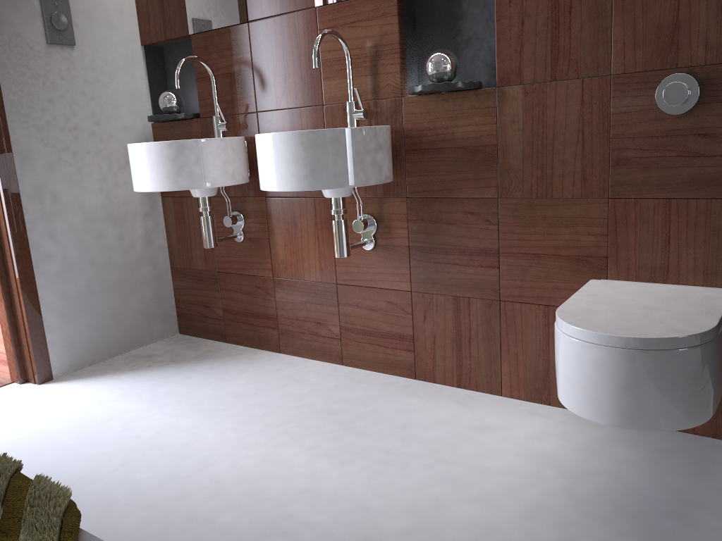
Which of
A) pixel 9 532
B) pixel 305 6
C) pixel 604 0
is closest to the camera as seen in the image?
pixel 9 532

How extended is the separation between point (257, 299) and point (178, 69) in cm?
92

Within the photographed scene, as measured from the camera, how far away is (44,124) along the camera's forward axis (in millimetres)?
2316

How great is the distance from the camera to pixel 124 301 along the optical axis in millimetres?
2646

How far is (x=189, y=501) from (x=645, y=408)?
41.8 inches

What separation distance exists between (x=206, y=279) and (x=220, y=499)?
1.33m

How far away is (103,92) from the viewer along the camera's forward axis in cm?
250

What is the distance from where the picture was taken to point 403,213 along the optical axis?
2.06 metres

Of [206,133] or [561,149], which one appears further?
[206,133]

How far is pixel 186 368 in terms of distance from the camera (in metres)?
2.44

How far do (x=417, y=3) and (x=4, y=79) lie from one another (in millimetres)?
1456

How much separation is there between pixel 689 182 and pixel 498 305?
0.63 metres

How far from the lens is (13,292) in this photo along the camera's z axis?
7.60 ft

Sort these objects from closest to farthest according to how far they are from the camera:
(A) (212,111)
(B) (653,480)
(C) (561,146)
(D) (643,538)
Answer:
(D) (643,538) < (B) (653,480) < (C) (561,146) < (A) (212,111)

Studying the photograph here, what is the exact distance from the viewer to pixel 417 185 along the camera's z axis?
79.1 inches

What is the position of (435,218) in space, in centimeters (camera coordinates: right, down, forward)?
(24, -17, 200)

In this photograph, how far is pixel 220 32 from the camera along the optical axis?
7.73 feet

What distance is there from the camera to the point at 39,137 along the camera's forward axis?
7.57 ft

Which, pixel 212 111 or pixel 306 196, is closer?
pixel 306 196

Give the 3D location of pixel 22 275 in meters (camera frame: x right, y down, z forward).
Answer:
(-1.24, 0.02, 2.29)

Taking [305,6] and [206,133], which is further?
[206,133]

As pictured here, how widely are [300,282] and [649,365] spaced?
4.72ft

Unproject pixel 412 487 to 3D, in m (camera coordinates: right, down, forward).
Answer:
(0.13, 0.53, 1.52)
